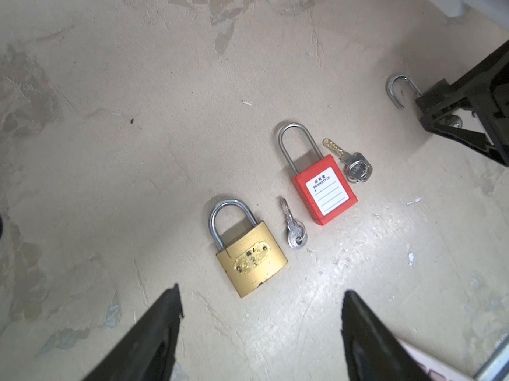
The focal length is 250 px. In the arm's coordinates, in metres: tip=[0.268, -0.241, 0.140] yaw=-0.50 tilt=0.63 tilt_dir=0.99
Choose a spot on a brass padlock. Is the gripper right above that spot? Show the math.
Brass padlock: pixel (252, 260)
Where the gripper would land: (250, 254)
Error right in the picture ≈ 0.002 m
Error up in the picture ≈ -0.005 m
Picture right, in the arm's axes = (cos(yaw), sin(yaw)) = (cos(-0.50), sin(-0.50)) = (0.878, -0.479)
Picture up, in the arm's axes = (-sin(yaw), cos(yaw)) = (0.479, 0.878)
Move = error right * picture right + error up * picture up = 0.002 * (0.878, -0.479) + (-0.005) * (0.479, 0.878) = (-0.001, -0.005) m
New position = tip + move = (0.268, -0.241) + (-0.001, -0.005) = (0.267, -0.246) m
Length of the move = sqrt((-0.001)^2 + (-0.005)^2) = 0.005 m
Lined up (within 0.02 m)? 0.005 < 0.02, so yes
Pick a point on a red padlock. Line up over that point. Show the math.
Red padlock: pixel (327, 192)
Where the gripper would land: (250, 254)
Error right in the picture ≈ 0.065 m
Error up in the picture ≈ 0.047 m
Picture right, in the arm's axes = (cos(yaw), sin(yaw)) = (cos(-0.50), sin(-0.50)) = (0.878, -0.479)
Picture up, in the arm's axes = (-sin(yaw), cos(yaw)) = (0.479, 0.878)
Move = error right * picture right + error up * picture up = 0.065 * (0.878, -0.479) + 0.047 * (0.479, 0.878) = (0.080, 0.010) m
New position = tip + move = (0.268, -0.241) + (0.080, 0.010) = (0.348, -0.231) m
Length of the move = sqrt(0.080^2 + 0.010^2) = 0.081 m
Lined up already (within 0.02 m)? 0.081 >= 0.02, so no
